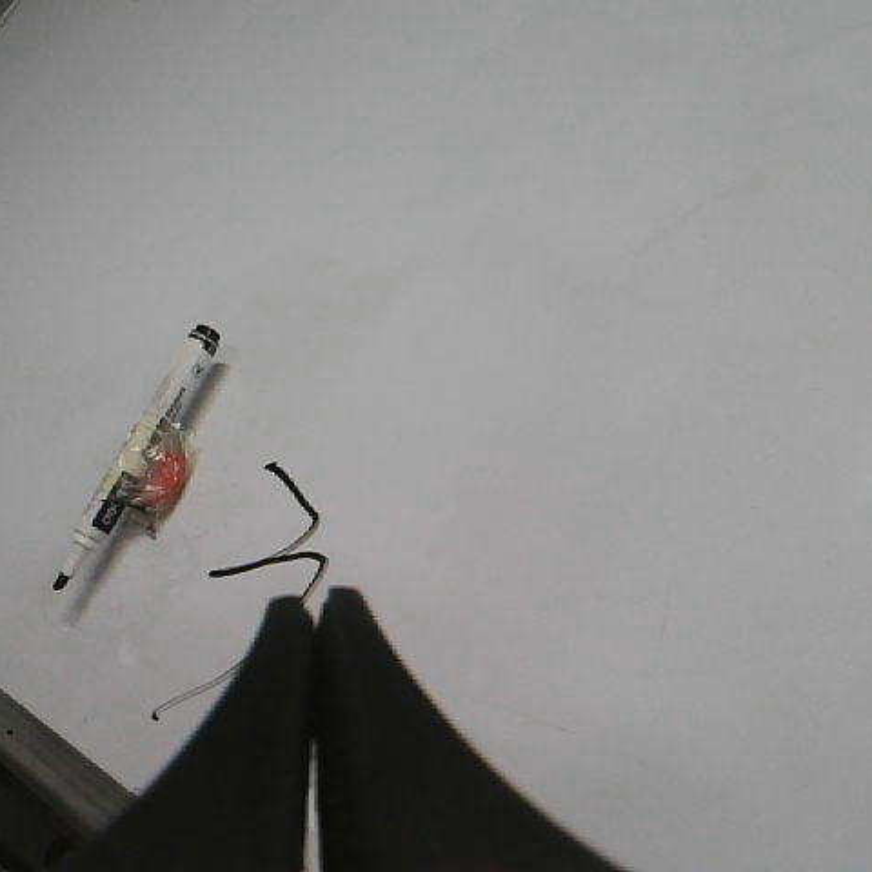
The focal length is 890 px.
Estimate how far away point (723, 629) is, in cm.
26.2
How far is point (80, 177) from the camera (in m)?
0.637
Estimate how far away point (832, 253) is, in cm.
29.9
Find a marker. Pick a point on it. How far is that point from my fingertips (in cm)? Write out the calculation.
Where the fingertips would meet: pixel (326, 658), depth ≈ 11.7 cm
Marker: pixel (122, 480), depth ≈ 40.7 cm
Ahead = object depth - fingertip depth = 40.7 - 11.7 = 29.0 cm
Right of the fingertips ≈ -9.2 cm
Down from the fingertips ≈ -0.3 cm
Total distance = √(ahead² + right² + down²) = √(29.0² + (-9.2)² + (-0.3)²) = 30.4 cm
